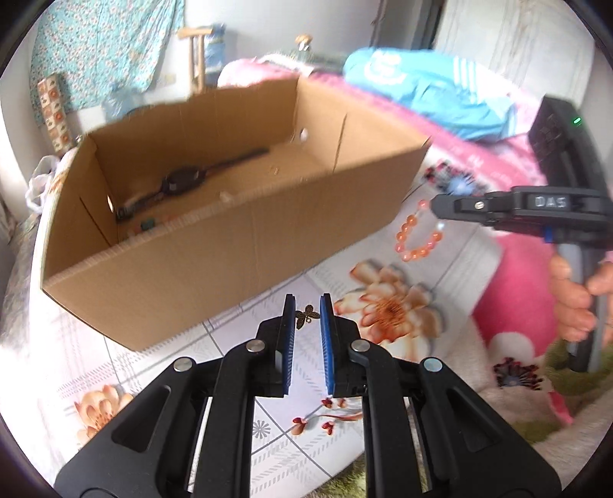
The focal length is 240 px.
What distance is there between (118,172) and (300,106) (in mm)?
272

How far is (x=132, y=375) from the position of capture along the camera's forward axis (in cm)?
12.7

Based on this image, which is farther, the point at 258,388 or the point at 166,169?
the point at 166,169

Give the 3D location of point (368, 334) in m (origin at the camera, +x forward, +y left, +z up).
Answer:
(0.182, -0.050, -0.076)

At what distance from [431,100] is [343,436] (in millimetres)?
726

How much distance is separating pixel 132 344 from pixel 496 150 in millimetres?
912

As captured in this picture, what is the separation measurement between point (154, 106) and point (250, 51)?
2140 mm

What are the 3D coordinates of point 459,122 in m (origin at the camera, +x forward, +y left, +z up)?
(0.489, -0.419, 0.337)

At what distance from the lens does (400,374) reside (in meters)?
0.065

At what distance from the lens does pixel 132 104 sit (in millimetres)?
1198

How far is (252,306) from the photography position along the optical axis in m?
0.187

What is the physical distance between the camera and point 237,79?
0.637 m

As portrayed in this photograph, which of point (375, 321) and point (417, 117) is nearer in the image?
point (375, 321)

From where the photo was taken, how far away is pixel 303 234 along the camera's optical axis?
0.164 meters

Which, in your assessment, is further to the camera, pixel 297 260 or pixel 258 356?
pixel 297 260

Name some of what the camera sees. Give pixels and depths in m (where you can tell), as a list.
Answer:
- blue garment [440,88]: 0.475 m
- bracelet [417,239]
- open cardboard box [230,238]: 0.119 m
- dark wristwatch [184,180]: 0.252 m
- small bronze butterfly charm [306,316]

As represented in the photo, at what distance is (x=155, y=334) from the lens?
0.462 ft

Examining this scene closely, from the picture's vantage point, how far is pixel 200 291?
0.139 meters
